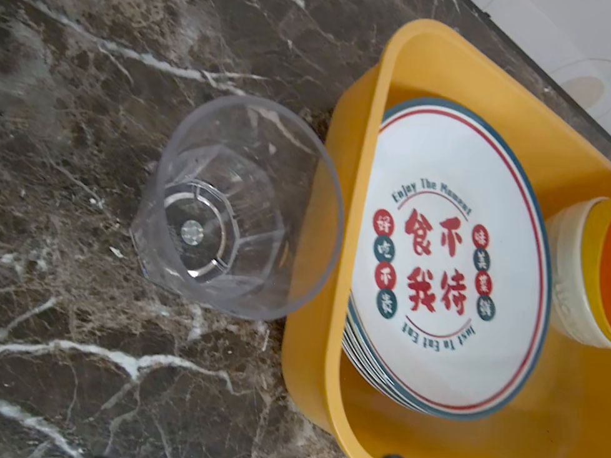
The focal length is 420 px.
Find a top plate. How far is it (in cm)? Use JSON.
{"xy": [447, 317], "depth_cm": 29.2}
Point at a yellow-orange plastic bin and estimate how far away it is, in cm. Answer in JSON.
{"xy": [568, 457], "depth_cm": 36.9}
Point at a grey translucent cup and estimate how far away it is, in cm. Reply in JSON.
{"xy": [239, 223], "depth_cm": 25.6}
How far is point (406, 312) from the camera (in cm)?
27.7
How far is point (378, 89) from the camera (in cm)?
22.6
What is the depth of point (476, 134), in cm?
30.9
